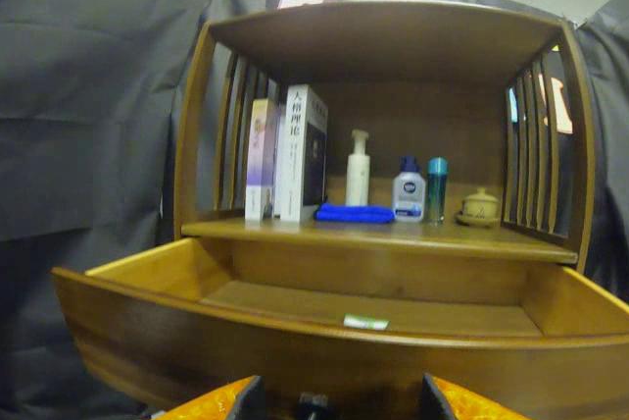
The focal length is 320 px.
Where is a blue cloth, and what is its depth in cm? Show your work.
Location: (353, 212)
Edges: (315, 212), (395, 215)
Span in the image = √((395 − 315)² + (215 − 212)²) = 80 px
True span ≈ 13.2 cm
Depth = focal length × true span / span in the image = 320 × 13.2 / 80 = 52.8 cm
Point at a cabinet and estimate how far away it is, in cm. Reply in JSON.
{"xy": [382, 183], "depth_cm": 66.3}
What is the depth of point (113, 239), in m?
0.746
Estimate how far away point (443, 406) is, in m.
0.109
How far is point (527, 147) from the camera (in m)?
0.471
